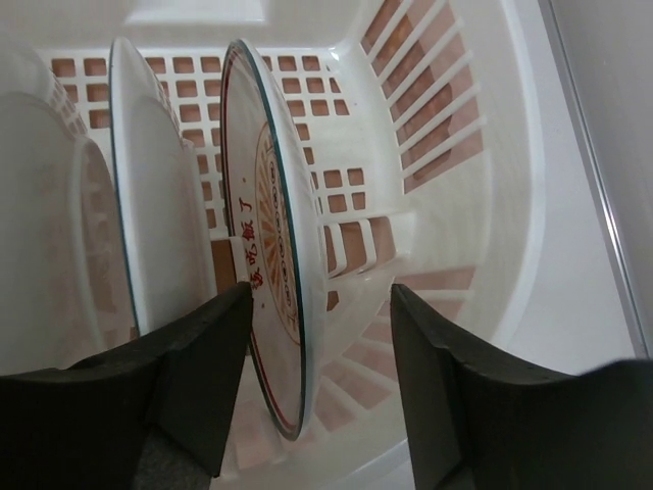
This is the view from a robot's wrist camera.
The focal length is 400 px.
lens-to-surface at (203, 51) distance: 33.2 cm
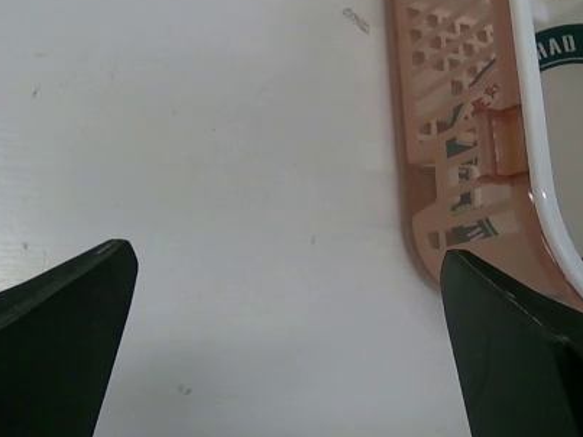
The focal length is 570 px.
lens-to-surface at (217, 116) distance: 41.3 cm
